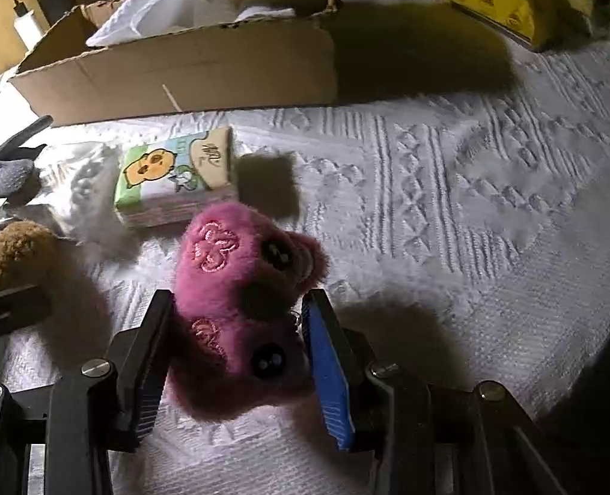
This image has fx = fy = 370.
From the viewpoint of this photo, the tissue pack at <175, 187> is 7 in away.
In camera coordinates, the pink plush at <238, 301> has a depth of 4 in.
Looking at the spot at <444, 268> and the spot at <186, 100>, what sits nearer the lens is the spot at <444, 268>.
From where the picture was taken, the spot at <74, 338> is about 6 in away.
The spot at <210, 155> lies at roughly 7 in from the camera.
